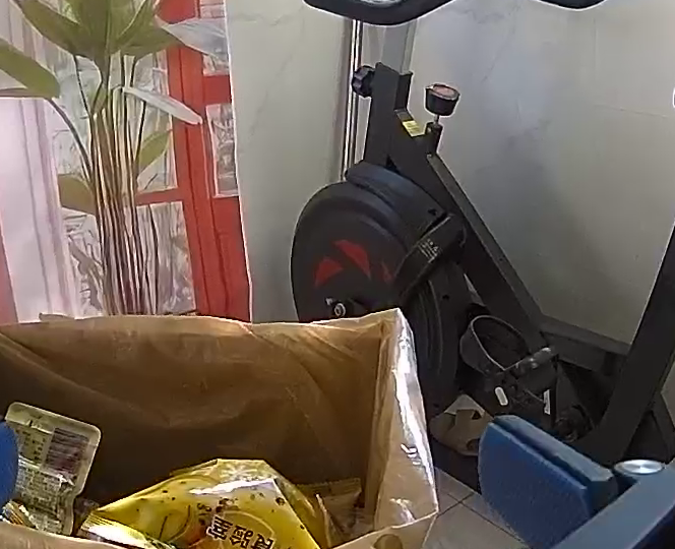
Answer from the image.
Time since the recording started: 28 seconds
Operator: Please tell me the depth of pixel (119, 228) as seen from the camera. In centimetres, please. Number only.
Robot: 105.8
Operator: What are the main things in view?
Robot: Exercise bike, open brown box, yellow packet, leafy plant design, blue gripper jaws.
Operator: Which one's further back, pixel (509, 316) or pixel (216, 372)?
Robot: pixel (509, 316)
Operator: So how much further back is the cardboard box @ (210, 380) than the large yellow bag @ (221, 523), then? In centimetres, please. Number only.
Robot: 11.2
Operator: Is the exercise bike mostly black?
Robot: Yes, mostly black.
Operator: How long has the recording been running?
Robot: 28 seconds
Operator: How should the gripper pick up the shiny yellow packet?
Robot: Grip it gently by a loose edge so the packet isn't crushed or torn.
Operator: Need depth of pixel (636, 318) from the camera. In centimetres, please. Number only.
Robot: 127.0
